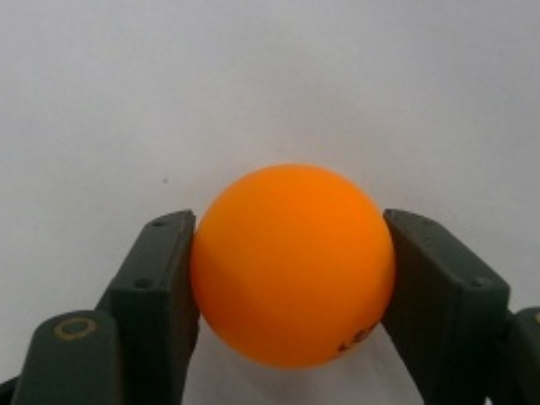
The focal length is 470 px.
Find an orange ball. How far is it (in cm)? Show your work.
Location: (291, 263)
Opposite edges: (192, 264), (394, 264)
Apparent span = 394 − 192 = 202 px
Actual span ≈ 4.0 cm
Distance from the camera = focal length × actual span ÷ apparent span = 470 × 4.0 ÷ 202 = 9.3 cm
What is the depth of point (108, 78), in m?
0.124
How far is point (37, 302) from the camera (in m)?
0.124
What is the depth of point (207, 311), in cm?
9.5
